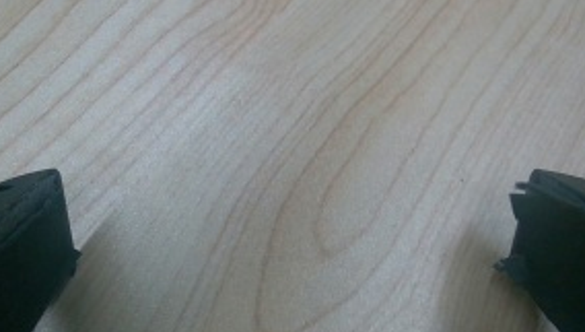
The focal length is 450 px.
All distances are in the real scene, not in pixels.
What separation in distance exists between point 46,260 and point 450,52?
0.352 feet

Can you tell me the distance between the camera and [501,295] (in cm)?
9.5

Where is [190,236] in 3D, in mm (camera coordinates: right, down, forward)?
(-22, 15, 95)

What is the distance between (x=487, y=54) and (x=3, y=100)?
0.124 m

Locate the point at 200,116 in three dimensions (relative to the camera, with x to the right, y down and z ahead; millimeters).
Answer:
(-23, -12, 109)

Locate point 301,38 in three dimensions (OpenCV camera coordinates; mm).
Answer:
(2, -34, 121)

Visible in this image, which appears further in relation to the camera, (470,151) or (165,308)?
(470,151)

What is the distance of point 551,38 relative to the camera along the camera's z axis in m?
0.127

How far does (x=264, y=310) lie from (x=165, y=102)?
2.20 inches

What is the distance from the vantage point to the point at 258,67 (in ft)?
0.381

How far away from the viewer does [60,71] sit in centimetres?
11.2

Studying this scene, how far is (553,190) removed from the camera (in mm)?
79

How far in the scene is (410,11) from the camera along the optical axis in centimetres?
12.8

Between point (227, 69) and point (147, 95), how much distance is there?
0.070 ft

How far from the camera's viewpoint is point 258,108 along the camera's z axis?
0.364 ft

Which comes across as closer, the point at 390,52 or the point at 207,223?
the point at 207,223

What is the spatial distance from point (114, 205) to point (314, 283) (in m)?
0.047

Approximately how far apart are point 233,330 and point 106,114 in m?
0.060

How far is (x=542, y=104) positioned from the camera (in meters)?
0.117

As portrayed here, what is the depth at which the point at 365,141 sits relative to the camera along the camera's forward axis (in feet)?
0.357

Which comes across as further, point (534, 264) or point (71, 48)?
point (71, 48)
